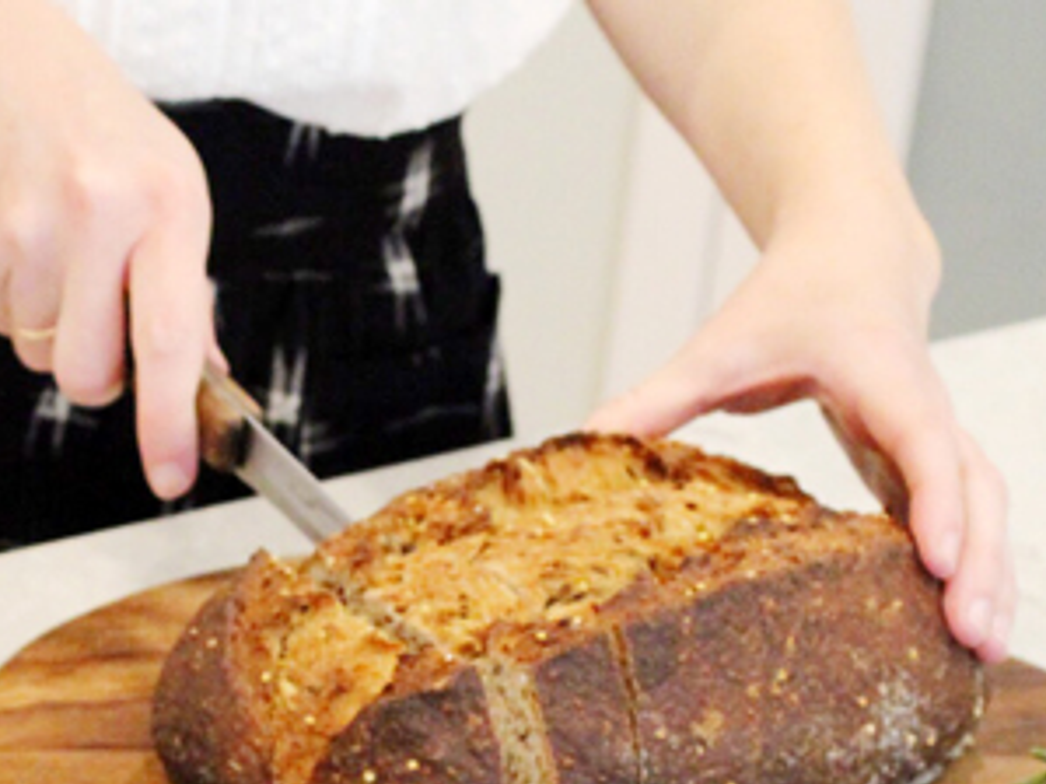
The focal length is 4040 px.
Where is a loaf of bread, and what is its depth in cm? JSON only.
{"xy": [568, 673], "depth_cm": 110.6}
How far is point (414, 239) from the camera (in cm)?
145.5
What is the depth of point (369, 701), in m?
1.104
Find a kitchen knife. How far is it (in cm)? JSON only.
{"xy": [323, 519], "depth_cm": 120.6}
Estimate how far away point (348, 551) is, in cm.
117.9
